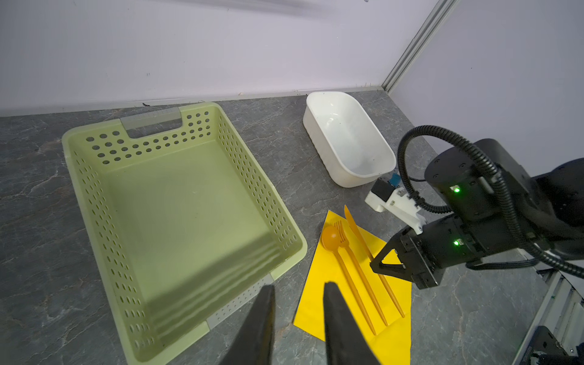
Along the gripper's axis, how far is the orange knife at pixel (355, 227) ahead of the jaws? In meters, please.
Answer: Approx. 0.275 m.
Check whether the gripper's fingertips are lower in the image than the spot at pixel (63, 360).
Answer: No.
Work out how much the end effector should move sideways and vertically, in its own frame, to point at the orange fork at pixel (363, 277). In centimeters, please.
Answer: Right 12.5 cm, down 22.8 cm.
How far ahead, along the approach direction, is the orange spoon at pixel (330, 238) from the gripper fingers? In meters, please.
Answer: Approx. 0.231 m.
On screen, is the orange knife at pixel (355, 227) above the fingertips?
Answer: Yes.
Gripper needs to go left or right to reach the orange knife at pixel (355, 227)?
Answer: Right.
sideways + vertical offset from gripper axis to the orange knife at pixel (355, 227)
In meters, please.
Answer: Right 0.126 m, down 0.185 m.
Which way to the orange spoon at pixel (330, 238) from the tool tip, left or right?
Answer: Right.
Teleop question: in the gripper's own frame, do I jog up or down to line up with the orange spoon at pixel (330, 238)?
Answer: Down.
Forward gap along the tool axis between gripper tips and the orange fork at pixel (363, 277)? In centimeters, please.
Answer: Approx. 19.6 cm.
